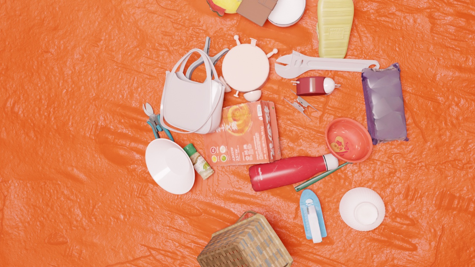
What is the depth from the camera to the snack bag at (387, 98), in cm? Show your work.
Edge pixels: (379, 68), (387, 141)
True span across the line of sight: about 19.1 cm
Span in the image = sqrt((387 - 379)^2 + (141 - 68)^2) = 73 px
Focal length: about 340 px
Distance from the camera = focal length * true span / span in the image = 340 * 19.1 / 73 = 89.0 cm
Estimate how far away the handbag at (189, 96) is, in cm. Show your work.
Edge pixels: (196, 48), (195, 133)
True span across the line of sight: about 23.2 cm
Span in the image = sqrt((196 - 195)^2 + (133 - 48)^2) = 85 px
Distance from the camera = focal length * true span / span in the image = 340 * 23.2 / 85 = 92.8 cm
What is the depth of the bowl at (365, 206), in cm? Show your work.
Edge pixels: (339, 208), (385, 208)
True span across the line of sight: about 12.2 cm
Span in the image = 385 - 339 = 46 px
Distance from the camera = focal length * true span / span in the image = 340 * 12.2 / 46 = 90.2 cm
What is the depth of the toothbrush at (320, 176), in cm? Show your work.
Edge pixels: (295, 189), (349, 162)
True span across the line of sight: about 16.8 cm
Span in the image = sqrt((349 - 295)^2 + (189 - 162)^2) = 60 px
Distance from the camera = focal length * true span / span in the image = 340 * 16.8 / 60 = 95.2 cm
